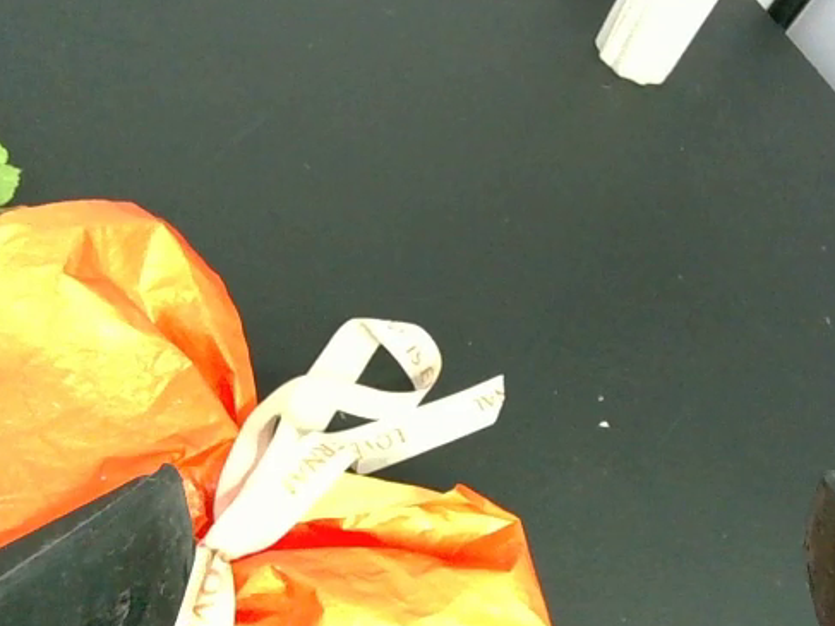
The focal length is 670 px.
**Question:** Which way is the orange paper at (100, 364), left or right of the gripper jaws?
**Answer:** left

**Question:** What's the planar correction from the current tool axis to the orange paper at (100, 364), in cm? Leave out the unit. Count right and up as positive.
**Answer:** (-16.2, -7.3)

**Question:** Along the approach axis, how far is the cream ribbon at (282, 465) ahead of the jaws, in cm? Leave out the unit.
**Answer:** 15.3

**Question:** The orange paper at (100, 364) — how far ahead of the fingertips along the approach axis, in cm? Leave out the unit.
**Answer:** 15.2

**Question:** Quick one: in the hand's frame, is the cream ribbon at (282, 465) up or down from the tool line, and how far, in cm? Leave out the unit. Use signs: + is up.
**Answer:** -12.4

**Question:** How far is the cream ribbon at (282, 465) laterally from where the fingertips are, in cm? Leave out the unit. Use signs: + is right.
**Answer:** -9.5

